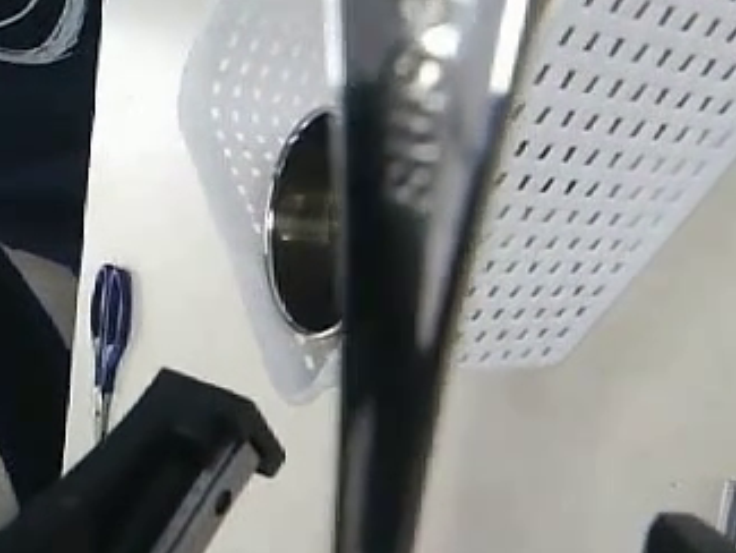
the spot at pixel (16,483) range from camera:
111 centimetres
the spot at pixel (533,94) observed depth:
25 centimetres
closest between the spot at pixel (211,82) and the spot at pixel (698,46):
the spot at pixel (698,46)
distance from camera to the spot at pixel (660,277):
32 centimetres
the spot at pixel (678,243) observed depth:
32 centimetres
